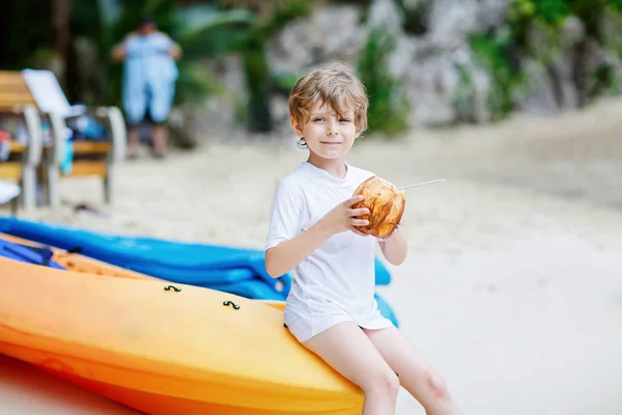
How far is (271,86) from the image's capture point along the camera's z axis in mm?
13102

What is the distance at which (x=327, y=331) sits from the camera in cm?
212

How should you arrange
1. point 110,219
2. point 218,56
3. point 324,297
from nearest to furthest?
point 324,297
point 110,219
point 218,56

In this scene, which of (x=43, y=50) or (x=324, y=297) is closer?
(x=324, y=297)

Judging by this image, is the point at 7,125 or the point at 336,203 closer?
the point at 336,203

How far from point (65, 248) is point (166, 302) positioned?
3.62ft

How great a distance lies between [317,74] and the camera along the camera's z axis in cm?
216

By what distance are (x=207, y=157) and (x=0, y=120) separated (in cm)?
259

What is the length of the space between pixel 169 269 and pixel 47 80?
4565 mm

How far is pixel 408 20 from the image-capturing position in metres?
13.8

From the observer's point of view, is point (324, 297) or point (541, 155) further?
point (541, 155)

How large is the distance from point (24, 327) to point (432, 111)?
11.2 m

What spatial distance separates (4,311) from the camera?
8.00 feet

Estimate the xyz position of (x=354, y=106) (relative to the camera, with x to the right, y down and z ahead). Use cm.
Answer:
(11, -26, 215)

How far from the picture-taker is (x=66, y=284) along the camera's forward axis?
251cm

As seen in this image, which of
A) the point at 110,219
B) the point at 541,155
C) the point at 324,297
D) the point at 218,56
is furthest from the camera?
the point at 218,56

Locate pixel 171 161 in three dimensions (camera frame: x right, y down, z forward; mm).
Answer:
(-1740, -576, 10484)

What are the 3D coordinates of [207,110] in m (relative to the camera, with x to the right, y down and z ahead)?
(-1.52, -1.43, 12.38)

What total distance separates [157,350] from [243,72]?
439 inches

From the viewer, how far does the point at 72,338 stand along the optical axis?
2322 mm

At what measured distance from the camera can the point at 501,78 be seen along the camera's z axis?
13.4 metres

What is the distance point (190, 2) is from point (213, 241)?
902 cm

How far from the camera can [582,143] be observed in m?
10.4
